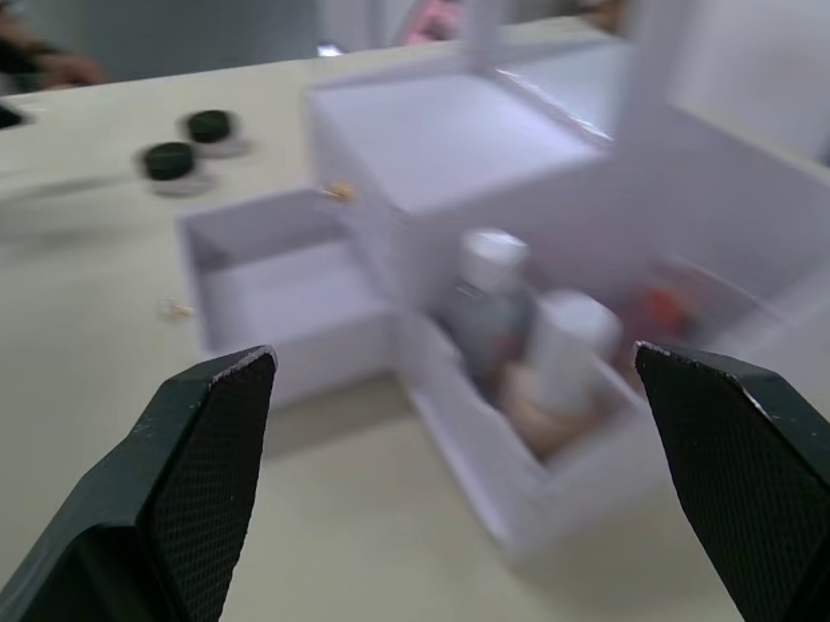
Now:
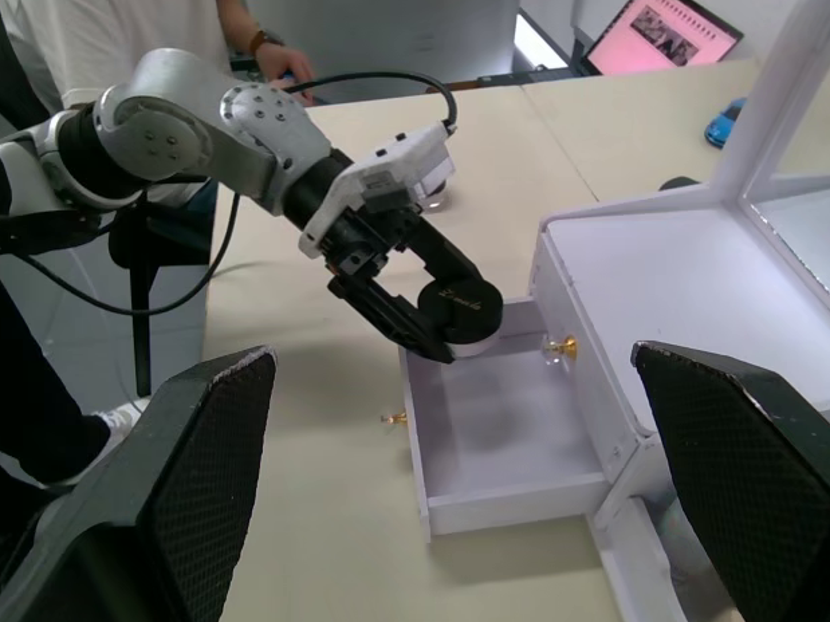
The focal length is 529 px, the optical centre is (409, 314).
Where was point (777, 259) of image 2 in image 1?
[520, 102]
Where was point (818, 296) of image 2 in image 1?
[553, 117]
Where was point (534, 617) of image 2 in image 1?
[354, 474]
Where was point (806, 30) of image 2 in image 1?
out of view
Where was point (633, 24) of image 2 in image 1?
[421, 30]
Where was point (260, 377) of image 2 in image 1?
on the gripper
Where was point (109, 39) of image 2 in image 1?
out of view
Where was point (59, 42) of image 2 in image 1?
out of view
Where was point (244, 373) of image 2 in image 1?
on the gripper
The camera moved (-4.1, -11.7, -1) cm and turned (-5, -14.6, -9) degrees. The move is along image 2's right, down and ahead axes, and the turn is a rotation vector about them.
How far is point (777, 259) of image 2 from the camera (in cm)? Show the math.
Match in image 1: (520, 102)
Lens distortion: small
Corrected for the turn = (520, 102) rotated by (5, 14.6, 9) degrees = (722, 55)
Disparity in y = 55 - 259 = -204 px
Pixels from centre = 55 - 314 = -259 px
Depth = (focal length * move down - pixels from centre * move ahead) / disparity = (529 * (-11.7) - (-259) * (-1)) / (-204) = (-6189.3 - 259) / (-204) = -6448.3 / (-204) = 31.6 cm
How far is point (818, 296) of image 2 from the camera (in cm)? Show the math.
Match in image 1: (553, 117)
Lens distortion: small
Corrected for the turn = (553, 117) rotated by (5, 14.6, 9) degrees = (761, 75)
Disparity in y = 75 - 296 = -221 px
Pixels from centre = 75 - 314 = -239 px
Depth = (focal length * move down - pixels from centre * move ahead) / disparity = (529 * (-11.7) - (-239) * (-1)) / (-221) = (-6189.3 - 239) / (-221) = -6428.3 / (-221) = 29.1 cm
